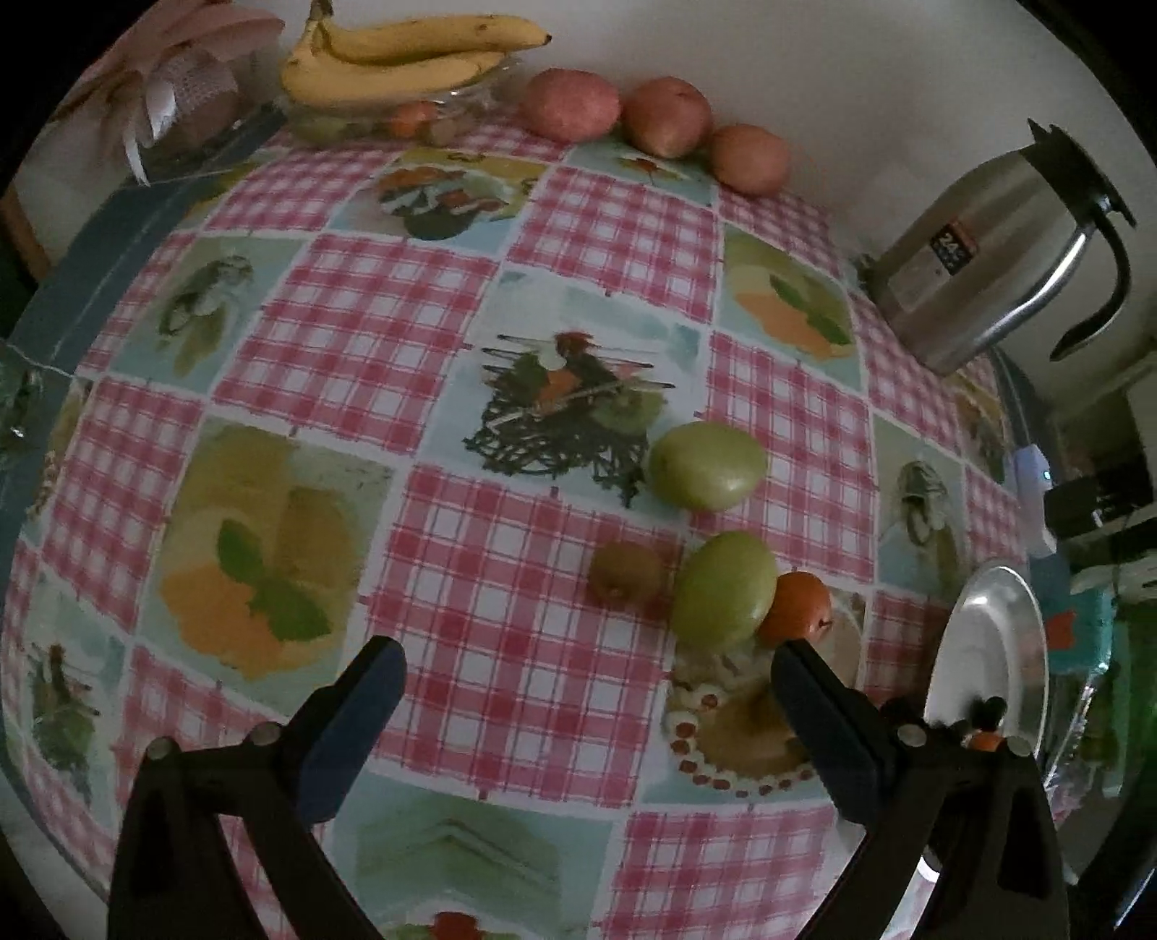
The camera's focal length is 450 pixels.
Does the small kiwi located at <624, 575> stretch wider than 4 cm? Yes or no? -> no
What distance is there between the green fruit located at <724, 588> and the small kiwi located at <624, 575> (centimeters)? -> roughly 3.8 cm
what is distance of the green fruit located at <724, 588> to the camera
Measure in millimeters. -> 158 mm, roughly.
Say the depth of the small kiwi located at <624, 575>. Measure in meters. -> Close to 0.164 m.
